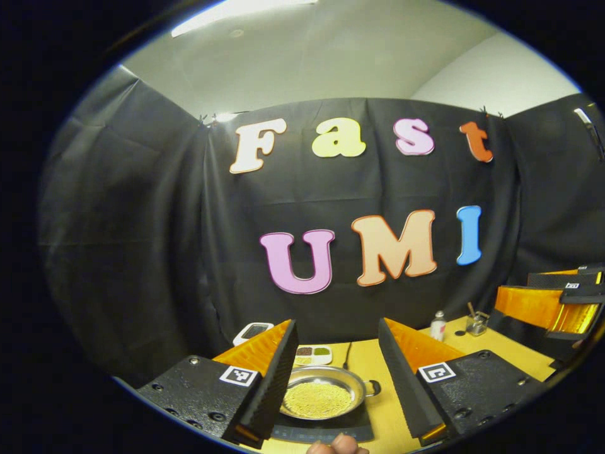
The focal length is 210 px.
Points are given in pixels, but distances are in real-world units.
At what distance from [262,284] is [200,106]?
1608 millimetres

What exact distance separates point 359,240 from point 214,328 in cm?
83.8

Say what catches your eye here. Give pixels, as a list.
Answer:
- silver pot (322,394)
- dark induction cooktop (322,434)
- cable (345,363)

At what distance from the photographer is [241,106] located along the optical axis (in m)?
1.30

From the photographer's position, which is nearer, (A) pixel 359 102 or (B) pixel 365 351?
(B) pixel 365 351

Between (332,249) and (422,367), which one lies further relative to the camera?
(332,249)

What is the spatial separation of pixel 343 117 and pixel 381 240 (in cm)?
63.6

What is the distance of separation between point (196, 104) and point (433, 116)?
169.1 cm

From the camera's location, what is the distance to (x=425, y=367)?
0.05 meters

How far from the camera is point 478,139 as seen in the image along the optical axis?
2.067 feet

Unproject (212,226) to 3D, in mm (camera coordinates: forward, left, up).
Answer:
(860, 414, 4)

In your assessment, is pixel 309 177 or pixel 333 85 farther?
pixel 333 85

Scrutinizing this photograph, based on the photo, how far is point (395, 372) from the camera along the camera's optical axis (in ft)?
0.23

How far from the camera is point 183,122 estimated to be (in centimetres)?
77.2

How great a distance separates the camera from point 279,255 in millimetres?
799

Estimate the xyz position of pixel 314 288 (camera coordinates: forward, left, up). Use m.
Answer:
(0.776, -0.041, -0.281)

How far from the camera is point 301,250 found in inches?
30.94

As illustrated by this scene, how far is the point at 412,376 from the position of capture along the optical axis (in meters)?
0.05
